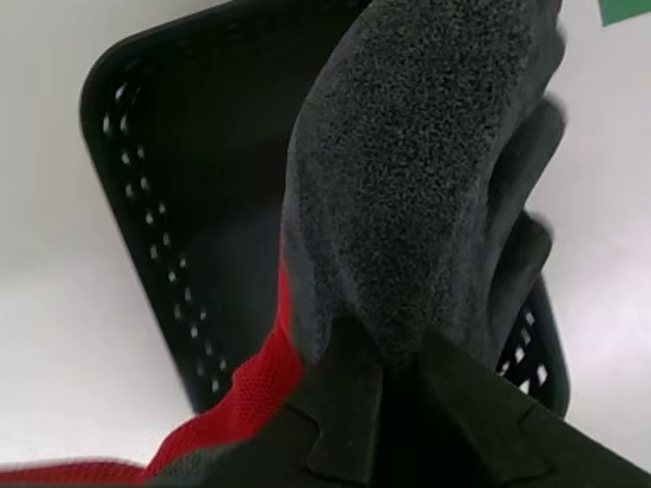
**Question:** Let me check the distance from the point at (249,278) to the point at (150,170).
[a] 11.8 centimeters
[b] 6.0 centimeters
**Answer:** b

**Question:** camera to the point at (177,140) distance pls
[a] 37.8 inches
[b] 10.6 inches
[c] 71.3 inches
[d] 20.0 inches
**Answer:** b

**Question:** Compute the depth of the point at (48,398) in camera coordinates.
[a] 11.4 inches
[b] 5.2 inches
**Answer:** a

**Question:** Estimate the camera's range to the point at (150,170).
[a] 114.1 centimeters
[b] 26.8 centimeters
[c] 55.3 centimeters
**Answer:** b

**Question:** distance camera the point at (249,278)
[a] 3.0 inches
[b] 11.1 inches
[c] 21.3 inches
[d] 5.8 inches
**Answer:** b

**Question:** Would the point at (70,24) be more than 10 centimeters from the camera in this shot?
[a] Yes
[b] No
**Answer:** a

